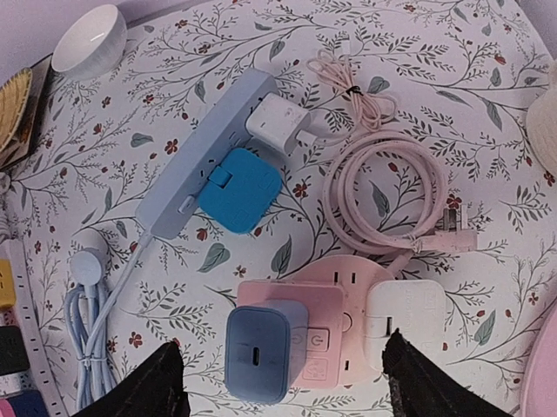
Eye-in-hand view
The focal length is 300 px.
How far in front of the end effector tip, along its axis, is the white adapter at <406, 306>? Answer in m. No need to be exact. 0.07 m.
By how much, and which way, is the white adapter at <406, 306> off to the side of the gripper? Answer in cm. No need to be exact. Right: 8 cm.
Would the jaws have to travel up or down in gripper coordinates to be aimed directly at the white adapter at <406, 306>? Down.
